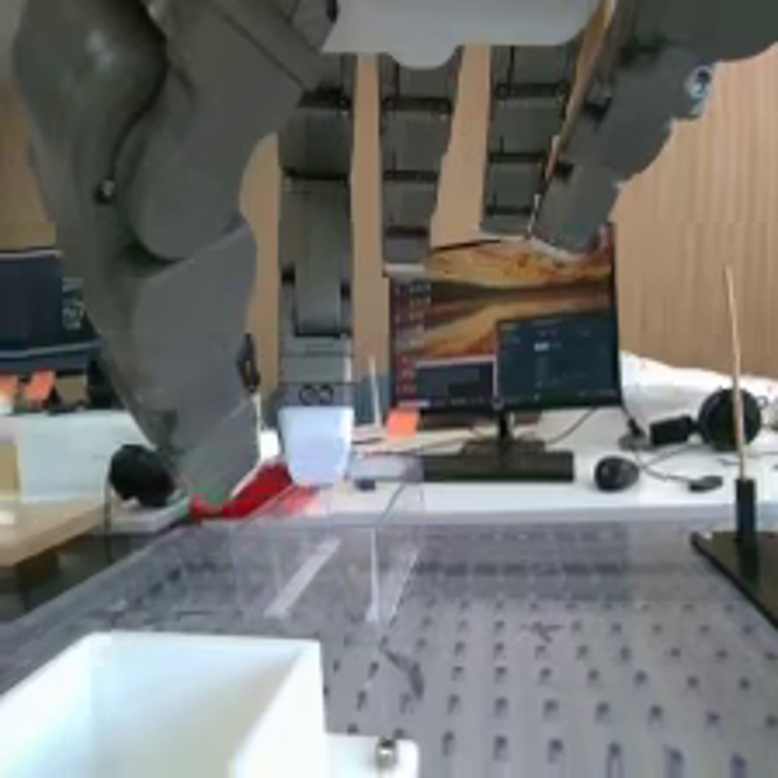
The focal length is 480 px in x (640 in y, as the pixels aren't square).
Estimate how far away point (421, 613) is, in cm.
33.6
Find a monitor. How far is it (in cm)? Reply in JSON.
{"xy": [487, 328], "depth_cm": 112.3}
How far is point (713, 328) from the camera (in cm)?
229.8
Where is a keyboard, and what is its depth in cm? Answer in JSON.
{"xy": [529, 467], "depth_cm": 92.4}
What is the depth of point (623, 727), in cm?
22.0
